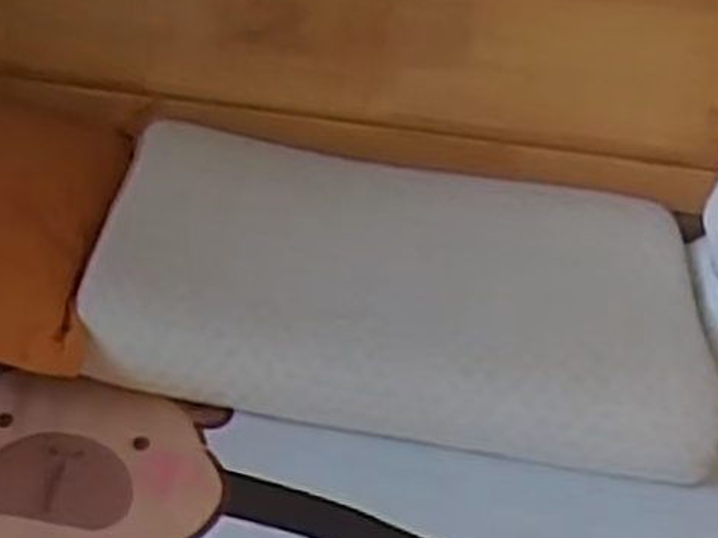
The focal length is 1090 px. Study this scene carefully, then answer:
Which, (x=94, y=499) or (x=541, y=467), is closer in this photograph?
(x=94, y=499)

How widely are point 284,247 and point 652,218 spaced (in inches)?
12.78

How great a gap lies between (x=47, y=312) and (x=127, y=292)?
5.8 centimetres

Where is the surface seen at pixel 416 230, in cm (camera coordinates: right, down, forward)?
(4.4, -3.0, 86.2)

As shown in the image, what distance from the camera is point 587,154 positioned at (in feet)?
3.147

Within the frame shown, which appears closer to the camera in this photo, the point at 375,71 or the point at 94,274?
the point at 94,274

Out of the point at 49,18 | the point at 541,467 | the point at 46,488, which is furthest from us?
the point at 49,18

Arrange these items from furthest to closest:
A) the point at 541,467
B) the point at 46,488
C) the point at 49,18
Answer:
the point at 49,18
the point at 541,467
the point at 46,488

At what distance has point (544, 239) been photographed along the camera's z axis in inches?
34.62

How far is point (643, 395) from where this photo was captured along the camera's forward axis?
0.777m

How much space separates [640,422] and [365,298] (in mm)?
208

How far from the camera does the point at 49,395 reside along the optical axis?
0.764 m

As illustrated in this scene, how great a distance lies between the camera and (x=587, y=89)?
36.51 inches

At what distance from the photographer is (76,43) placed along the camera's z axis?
90.5 cm

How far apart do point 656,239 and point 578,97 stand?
134 millimetres

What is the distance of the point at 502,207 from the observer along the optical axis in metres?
0.905

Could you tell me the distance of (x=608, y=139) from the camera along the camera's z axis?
952 millimetres

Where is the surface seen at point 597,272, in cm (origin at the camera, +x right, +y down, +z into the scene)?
(18.1, 0.3, 85.8)

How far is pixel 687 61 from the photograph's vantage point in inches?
36.25

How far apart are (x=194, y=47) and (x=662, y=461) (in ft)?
1.604

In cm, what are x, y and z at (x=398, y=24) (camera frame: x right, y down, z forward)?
(3.1, -19.8, 89.0)

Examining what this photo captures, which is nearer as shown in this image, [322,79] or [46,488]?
[46,488]

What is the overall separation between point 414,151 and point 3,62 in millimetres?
366
